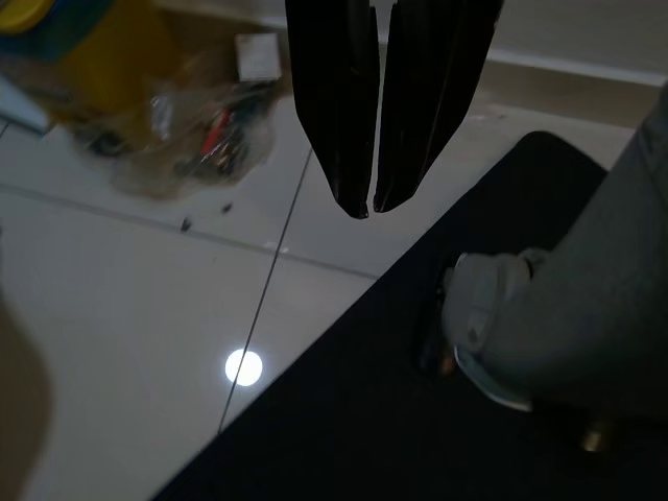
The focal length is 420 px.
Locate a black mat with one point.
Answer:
(416,419)

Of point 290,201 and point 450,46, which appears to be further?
point 290,201

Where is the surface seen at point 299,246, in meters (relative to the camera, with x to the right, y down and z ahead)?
(-0.059, 0.003, 0.702)

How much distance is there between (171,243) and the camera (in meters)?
0.710

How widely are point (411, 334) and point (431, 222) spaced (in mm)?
191

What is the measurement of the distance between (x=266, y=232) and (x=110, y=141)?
30.5cm

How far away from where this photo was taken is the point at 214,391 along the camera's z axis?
0.637 meters

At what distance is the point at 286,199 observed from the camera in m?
0.724

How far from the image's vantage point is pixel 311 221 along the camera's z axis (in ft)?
2.341

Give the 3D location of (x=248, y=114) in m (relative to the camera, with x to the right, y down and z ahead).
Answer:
(-0.149, -0.227, 0.733)

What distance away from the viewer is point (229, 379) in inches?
25.28

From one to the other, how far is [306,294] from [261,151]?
26.4cm

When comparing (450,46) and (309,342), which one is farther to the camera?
(309,342)

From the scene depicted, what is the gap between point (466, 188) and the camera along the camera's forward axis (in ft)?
2.355

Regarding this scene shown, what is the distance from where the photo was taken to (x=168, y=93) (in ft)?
2.320

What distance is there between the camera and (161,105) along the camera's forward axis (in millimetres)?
696

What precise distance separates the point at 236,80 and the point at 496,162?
1.552 feet
